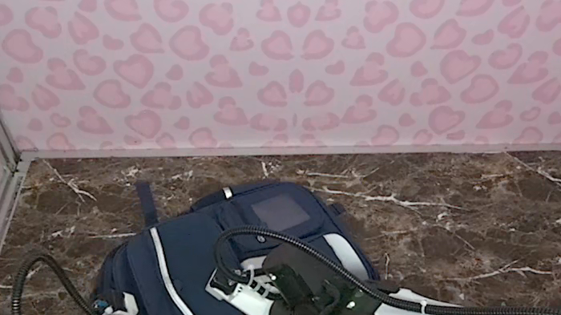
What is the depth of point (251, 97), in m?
1.167
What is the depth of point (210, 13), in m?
1.038
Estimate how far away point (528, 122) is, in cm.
122.5
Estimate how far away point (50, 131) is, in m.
1.233
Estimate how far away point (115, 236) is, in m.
1.103
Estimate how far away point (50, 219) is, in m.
1.131
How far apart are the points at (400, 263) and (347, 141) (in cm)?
31.1
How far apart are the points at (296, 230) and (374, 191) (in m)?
0.233
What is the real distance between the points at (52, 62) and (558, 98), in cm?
97.7
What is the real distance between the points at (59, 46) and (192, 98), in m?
0.259
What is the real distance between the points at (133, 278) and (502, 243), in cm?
65.6
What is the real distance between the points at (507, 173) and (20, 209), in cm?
95.4
